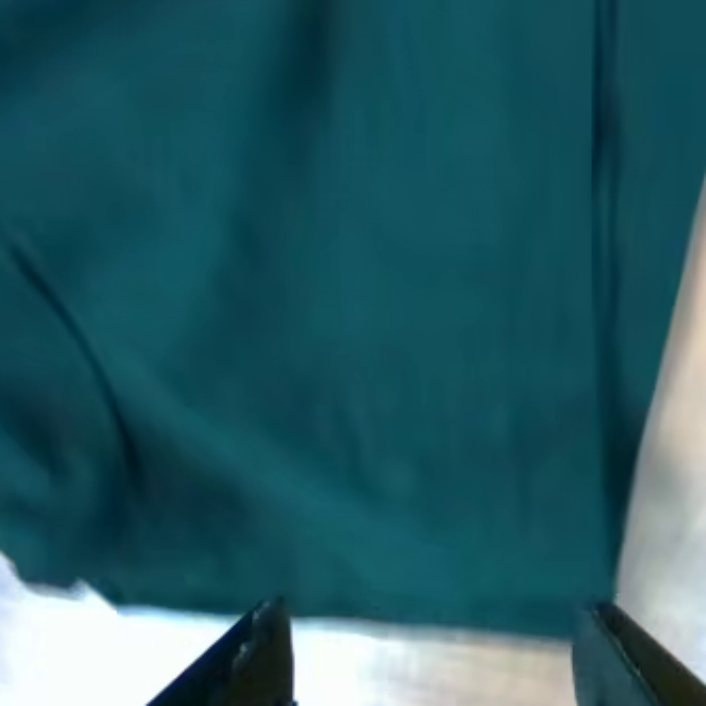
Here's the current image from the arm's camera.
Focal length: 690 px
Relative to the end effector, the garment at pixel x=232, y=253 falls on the left.
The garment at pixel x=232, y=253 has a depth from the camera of 9.2 inches.
